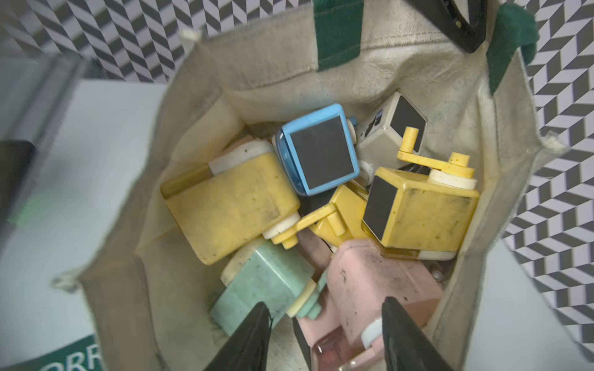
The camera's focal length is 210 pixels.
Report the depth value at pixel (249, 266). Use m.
Roughly 0.169 m
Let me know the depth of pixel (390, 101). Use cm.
Roughly 19.2 cm
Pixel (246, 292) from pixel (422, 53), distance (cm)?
Roughly 22.3 cm
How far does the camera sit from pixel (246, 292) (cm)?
Roughly 17.1 cm
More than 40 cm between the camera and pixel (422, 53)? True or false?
False
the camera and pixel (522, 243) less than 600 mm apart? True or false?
True
